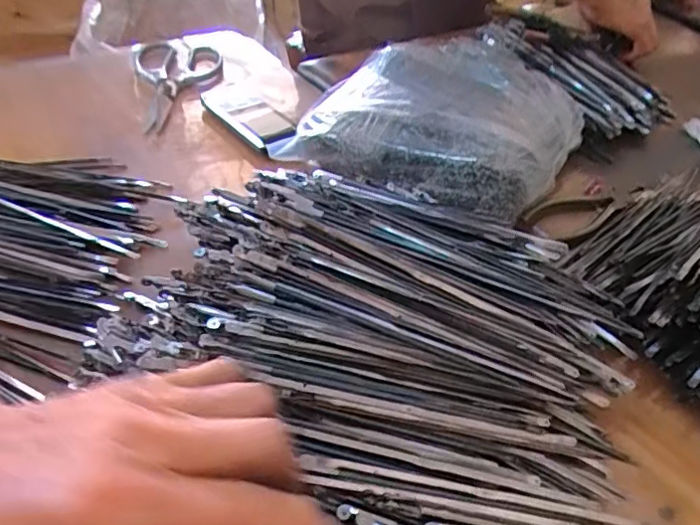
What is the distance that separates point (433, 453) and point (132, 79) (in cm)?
56.8

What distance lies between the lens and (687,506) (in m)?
0.323

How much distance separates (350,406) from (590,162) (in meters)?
0.431

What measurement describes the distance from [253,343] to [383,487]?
0.095 m

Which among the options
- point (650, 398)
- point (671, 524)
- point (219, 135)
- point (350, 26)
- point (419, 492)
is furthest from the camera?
point (350, 26)

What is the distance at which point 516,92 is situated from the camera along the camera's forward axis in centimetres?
55.5

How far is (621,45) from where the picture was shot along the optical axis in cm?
78.9

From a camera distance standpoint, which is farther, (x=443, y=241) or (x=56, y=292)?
(x=56, y=292)

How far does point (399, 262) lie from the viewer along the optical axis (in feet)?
1.082

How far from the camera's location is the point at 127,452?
17.9 centimetres

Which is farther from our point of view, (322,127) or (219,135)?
(219,135)

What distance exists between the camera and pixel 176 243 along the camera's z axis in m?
0.450

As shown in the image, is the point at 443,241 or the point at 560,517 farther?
the point at 443,241

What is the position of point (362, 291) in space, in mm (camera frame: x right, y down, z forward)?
(7, 16, 318)

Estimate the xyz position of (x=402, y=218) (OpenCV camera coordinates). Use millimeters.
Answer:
(33, -28, 365)

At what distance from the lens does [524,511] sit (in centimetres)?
28.0

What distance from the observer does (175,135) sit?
0.568 metres

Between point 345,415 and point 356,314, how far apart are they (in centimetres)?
5.3

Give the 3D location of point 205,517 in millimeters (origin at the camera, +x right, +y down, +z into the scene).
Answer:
(-45, 79, 179)

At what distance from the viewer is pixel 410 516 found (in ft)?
0.877

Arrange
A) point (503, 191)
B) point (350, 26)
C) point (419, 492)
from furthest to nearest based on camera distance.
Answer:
point (350, 26) > point (503, 191) > point (419, 492)

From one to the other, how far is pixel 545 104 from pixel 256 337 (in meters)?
0.401

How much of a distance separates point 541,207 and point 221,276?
0.993ft
